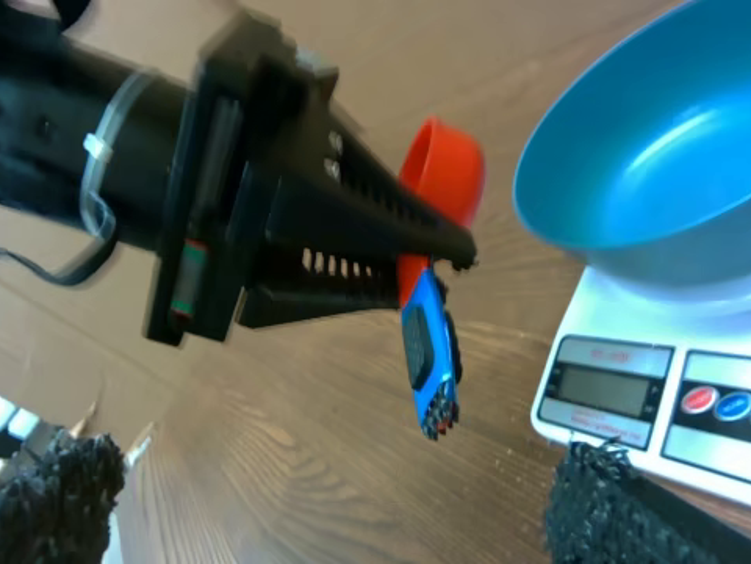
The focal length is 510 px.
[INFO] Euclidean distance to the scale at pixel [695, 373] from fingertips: 227 millimetres.
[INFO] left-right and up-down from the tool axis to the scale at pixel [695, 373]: 170 millimetres to the right and 71 millimetres down.
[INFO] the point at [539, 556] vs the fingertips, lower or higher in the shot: Lower.
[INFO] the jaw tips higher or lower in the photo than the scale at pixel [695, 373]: Lower.
